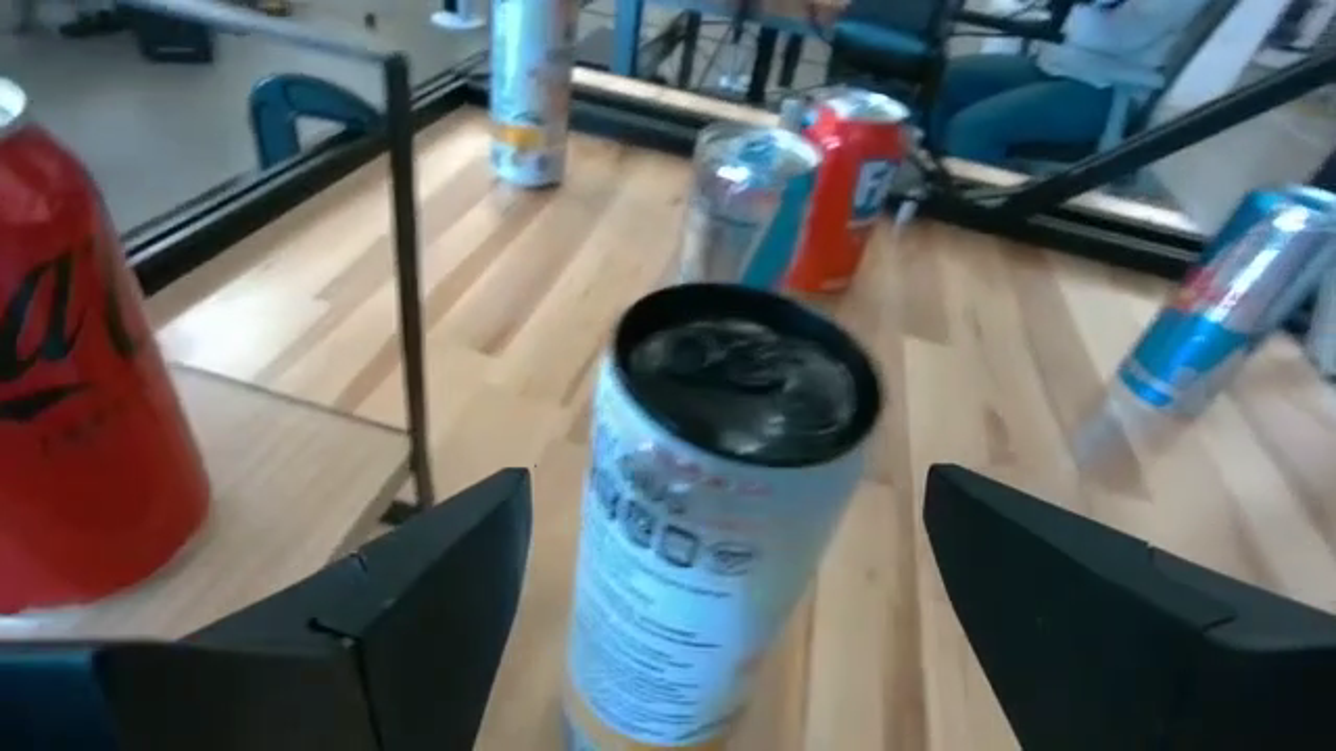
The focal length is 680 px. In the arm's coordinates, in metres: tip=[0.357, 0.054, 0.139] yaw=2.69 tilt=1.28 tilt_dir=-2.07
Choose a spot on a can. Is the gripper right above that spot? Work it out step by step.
Can: pixel (721, 524)
Where the gripper would land: (731, 510)
Gap right in the image ≈ 0.001 m
Gap up in the image ≈ 0.005 m (as if seen from straight overhead; perspective puts the point's pixel below the landing spot)
Image right, in the arm's axes = (cos(yaw), sin(yaw)) = (cos(2.69), sin(2.69)) = (-0.900, 0.436)
Image up, in the arm's axes = (-sin(yaw), cos(yaw)) = (-0.436, -0.900)
Move = gap right × image right + gap up × image up = 0.001 × (-0.900, 0.436) + 0.005 × (-0.436, -0.900) = (-0.003, -0.004) m
Target = tip + move = (0.357, 0.054) + (-0.003, -0.004) = (0.354, 0.050) m
Length of the move = √((-0.003)² + (-0.004)²) = 0.005 m
Lined up (within 0.02 m)? 0.005 < 0.02, so yes
